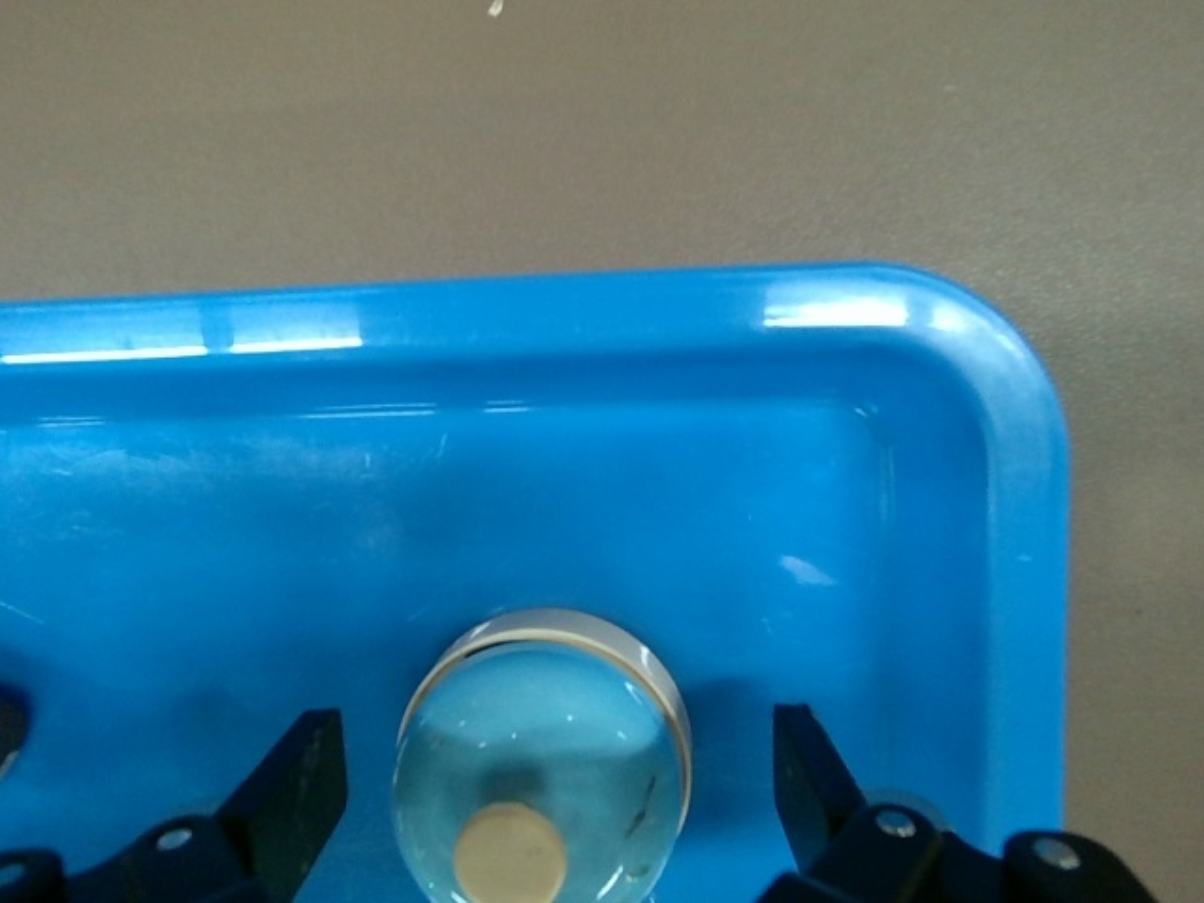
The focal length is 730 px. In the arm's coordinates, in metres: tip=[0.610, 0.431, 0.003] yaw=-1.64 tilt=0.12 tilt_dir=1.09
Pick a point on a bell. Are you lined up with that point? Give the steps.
Bell: pixel (542, 760)
Where the gripper would land: (558, 719)
Error right in the picture ≈ 0.003 m
Error up in the picture ≈ 0.004 m
Picture right, in the arm's axes = (cos(yaw), sin(yaw)) = (cos(-1.64), sin(-1.64)) = (-0.069, -0.998)
Picture up, in the arm's axes = (-sin(yaw), cos(yaw)) = (0.998, -0.069)
Move = error right × picture right + error up × picture up = 0.003 × (-0.069, -0.998) + 0.004 × (0.998, -0.069) = (0.004, -0.003) m
New position = tip + move = (0.610, 0.431) + (0.004, -0.003) = (0.614, 0.428) m
Distance to move = √(0.004² + (-0.003)²) = 0.005 m
Lined up (within 0.02 m)? 0.005 < 0.02, so yes
